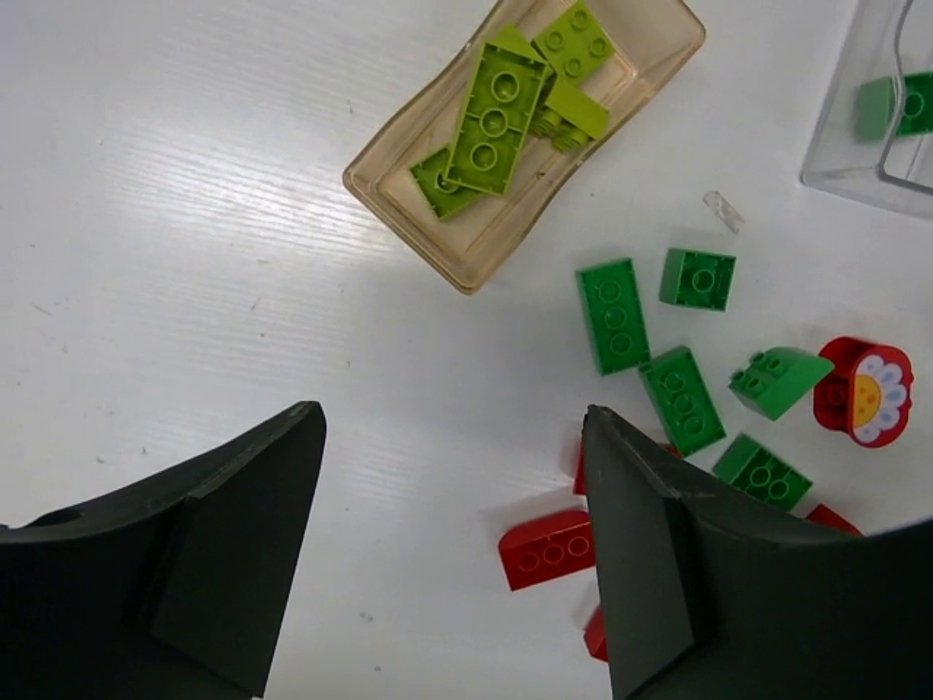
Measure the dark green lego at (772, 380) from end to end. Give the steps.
Physical size ≈ 4.5 cm
Edge pixels: (746, 404), (805, 352)
Apparent size = sqrt((805 - 746)^2 + (404 - 352)^2) = 79 px
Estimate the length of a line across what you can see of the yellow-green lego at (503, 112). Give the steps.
Physical size ≈ 3.1 cm
Edge pixels: (467, 100), (529, 121)
Apparent size = sqrt((529 - 467)^2 + (121 - 100)^2) = 65 px
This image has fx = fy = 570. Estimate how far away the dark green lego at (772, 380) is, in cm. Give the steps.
Distance from the camera = focal length * physical size / apparent size = 570 * 4.5 / 79 = 32.5 cm
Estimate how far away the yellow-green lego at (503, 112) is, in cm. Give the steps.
Distance from the camera = focal length * physical size / apparent size = 570 * 3.1 / 65 = 27.2 cm
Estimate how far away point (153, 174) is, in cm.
30.5
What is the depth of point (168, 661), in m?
0.079
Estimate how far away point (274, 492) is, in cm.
11.5
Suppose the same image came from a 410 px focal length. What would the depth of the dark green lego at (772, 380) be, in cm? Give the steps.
Distance from the camera = focal length * physical size / apparent size = 410 * 4.5 / 79 = 23.4 cm
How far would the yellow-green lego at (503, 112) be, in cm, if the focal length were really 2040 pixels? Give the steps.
Distance from the camera = focal length * physical size / apparent size = 2040 * 3.1 / 65 = 97.3 cm
